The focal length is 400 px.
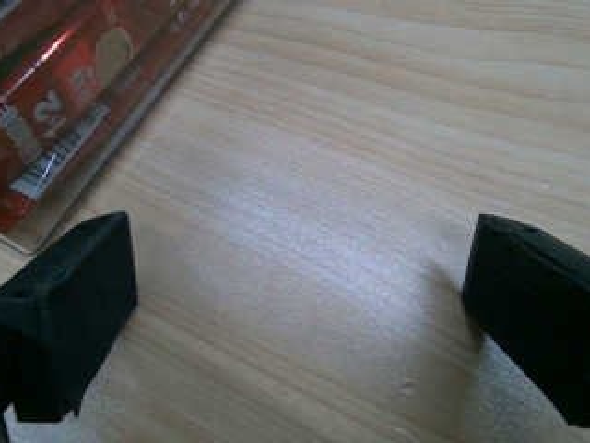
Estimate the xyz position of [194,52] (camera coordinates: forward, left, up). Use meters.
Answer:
(0.133, 0.034, 0.057)

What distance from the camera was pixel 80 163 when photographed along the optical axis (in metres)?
0.103

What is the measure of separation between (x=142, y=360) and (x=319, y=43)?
114mm

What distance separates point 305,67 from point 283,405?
102 millimetres

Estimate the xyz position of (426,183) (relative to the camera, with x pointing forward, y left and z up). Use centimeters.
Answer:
(11.7, -3.7, 1.1)

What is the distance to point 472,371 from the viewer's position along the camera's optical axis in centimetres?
9.5

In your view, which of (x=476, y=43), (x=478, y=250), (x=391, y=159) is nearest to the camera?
(x=478, y=250)

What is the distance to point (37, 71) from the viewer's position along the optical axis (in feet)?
0.257

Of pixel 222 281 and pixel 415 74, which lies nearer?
pixel 222 281

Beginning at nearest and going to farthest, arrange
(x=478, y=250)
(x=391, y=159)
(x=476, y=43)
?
1. (x=478, y=250)
2. (x=391, y=159)
3. (x=476, y=43)

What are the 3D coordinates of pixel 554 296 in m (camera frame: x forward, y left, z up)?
(0.071, -0.044, -0.013)

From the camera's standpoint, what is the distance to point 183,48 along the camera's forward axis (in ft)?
0.415

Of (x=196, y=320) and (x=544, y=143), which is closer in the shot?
(x=196, y=320)

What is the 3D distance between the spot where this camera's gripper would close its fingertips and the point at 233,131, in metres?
0.039

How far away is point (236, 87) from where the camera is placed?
0.128 m

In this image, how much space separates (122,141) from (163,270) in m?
0.043

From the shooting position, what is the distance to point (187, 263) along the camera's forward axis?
0.333 feet

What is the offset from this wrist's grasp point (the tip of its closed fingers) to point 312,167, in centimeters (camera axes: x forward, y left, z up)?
(0.4, -0.5, 2.2)

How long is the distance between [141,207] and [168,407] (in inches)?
2.02

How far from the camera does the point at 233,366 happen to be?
9.1cm

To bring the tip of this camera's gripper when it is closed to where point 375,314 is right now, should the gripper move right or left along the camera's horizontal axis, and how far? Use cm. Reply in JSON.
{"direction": "right", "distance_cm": 1.9}

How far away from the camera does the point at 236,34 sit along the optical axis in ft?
0.452

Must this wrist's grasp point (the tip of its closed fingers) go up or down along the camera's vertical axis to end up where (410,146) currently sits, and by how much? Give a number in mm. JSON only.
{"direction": "up", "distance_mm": 29}

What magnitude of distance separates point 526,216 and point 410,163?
3.4cm

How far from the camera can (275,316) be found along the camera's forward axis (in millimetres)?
97

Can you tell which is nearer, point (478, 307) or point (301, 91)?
point (478, 307)

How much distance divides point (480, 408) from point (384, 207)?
53 millimetres
